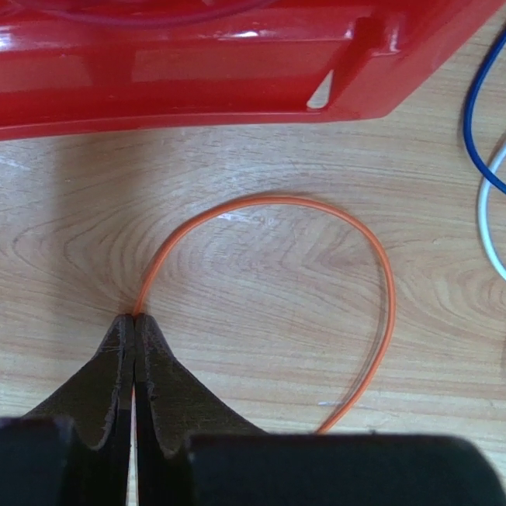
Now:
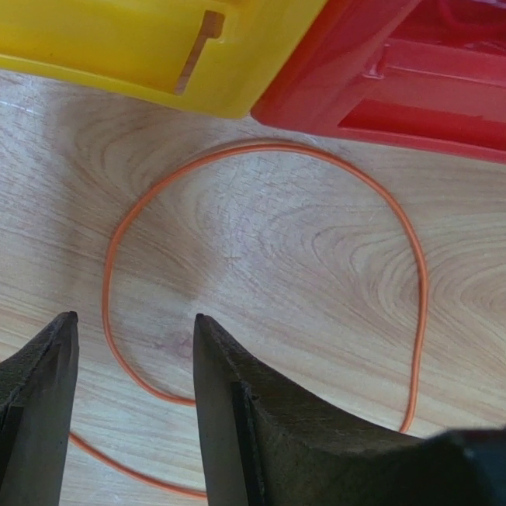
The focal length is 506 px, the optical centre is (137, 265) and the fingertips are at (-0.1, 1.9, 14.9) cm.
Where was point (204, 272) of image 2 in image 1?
out of view
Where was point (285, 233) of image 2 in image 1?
out of view
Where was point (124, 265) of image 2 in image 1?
out of view
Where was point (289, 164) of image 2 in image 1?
out of view
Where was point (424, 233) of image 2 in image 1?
[133, 210]
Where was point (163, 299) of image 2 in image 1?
out of view
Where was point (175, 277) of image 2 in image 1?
out of view
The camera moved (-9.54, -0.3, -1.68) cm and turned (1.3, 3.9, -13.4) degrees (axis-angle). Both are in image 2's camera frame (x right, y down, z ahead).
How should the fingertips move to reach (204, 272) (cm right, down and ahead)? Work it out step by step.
Same point in image 1: out of view, so can't triangulate
Estimated depth ≈ 15.8 cm
Right of the camera = (x - centre x) * depth / focal length = (204 - 137) * 15.8 / 506 = 2.1 cm
Down from the camera = (y - centre y) * depth / focal length = (272 - 265) * 15.8 / 506 = 0.2 cm
Offset = (right, down, depth) - fingertips = (2.1, 0.2, 15.8) - (-0.1, 1.9, 14.9) = (2.2, -1.7, 0.9) cm
Is that point where the fingertips would close? no
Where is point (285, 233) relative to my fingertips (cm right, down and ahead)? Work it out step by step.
Same point in image 1: out of view, so can't triangulate
Estimated depth ≈ 15.2 cm
Right of the camera = (x - centre x) * depth / focal length = (285 - 137) * 15.2 / 506 = 4.4 cm
Down from the camera = (y - centre y) * depth / focal length = (233 - 265) * 15.2 / 506 = -1.0 cm
Offset = (right, down, depth) - fingertips = (4.4, -1.0, 15.2) - (-0.1, 1.9, 14.9) = (4.5, -2.9, 0.3) cm
Is that point where the fingertips would close? no
